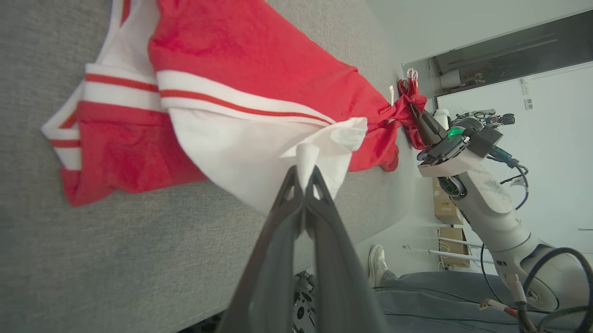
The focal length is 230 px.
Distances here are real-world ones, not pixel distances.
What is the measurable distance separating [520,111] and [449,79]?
132.3 centimetres

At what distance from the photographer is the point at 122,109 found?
0.10 metres

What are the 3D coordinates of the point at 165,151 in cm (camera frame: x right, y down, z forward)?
(-7.0, -0.5, 12.0)

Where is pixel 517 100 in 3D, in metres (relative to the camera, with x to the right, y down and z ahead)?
(3.086, -0.836, 3.007)

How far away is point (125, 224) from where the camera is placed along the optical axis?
0.12m

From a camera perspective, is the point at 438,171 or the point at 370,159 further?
the point at 438,171

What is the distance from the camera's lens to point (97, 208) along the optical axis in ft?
0.35

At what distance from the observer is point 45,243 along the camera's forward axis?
0.09 m

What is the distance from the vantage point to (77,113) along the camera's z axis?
0.308 ft

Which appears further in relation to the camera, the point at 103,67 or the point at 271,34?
the point at 271,34

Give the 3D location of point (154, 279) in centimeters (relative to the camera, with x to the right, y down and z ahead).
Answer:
(-8.3, 7.0, 12.9)

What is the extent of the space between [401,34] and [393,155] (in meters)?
0.92

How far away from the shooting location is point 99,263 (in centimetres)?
10.9

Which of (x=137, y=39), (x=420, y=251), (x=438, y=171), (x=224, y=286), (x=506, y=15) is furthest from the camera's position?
(x=420, y=251)

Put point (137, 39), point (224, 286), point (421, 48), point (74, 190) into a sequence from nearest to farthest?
point (74, 190) < point (137, 39) < point (224, 286) < point (421, 48)

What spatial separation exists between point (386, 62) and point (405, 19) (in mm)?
653

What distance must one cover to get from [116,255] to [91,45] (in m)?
0.11

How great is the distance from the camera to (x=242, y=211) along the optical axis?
0.17 m

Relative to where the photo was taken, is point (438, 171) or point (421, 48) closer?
point (438, 171)

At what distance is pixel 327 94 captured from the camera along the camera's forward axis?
23.3 centimetres

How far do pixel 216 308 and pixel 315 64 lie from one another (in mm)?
224

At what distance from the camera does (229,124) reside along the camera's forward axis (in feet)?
0.45

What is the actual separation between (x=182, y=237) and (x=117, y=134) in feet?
0.24
